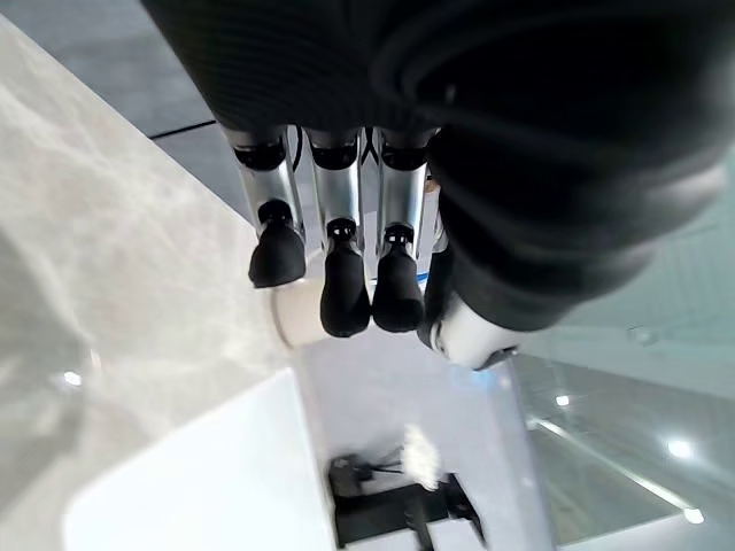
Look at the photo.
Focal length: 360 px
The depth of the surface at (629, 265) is 0.063 meters.
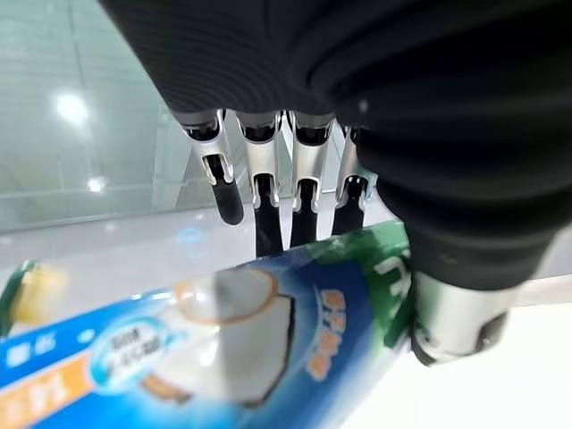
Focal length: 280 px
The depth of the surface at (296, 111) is 0.090 meters.
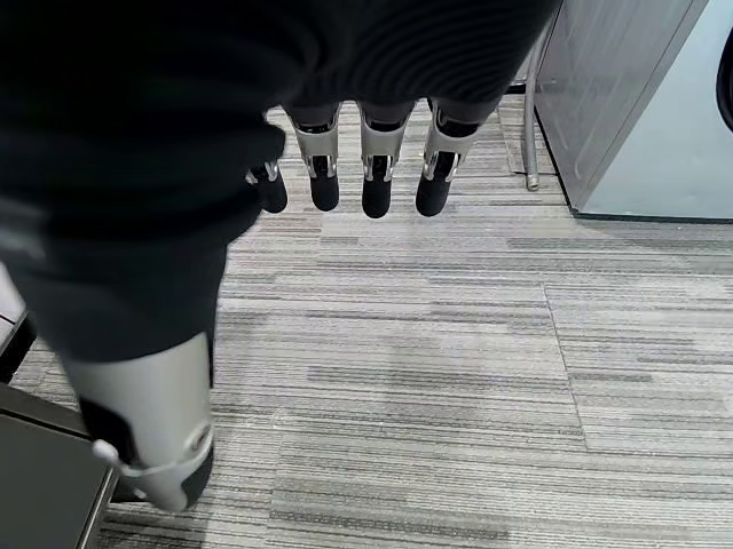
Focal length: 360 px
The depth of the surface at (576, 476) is 0.500 meters.
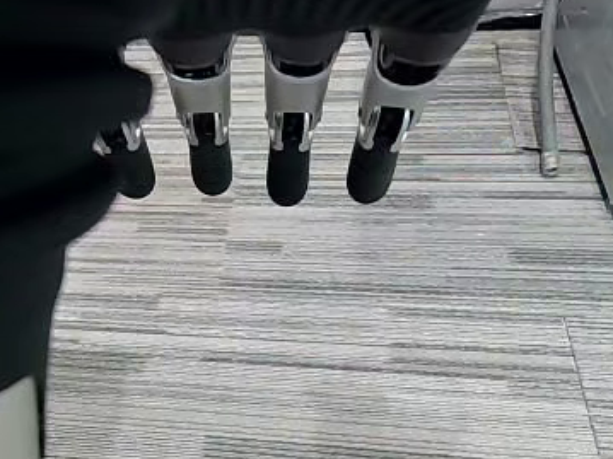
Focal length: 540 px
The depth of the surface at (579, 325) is 0.686 meters.
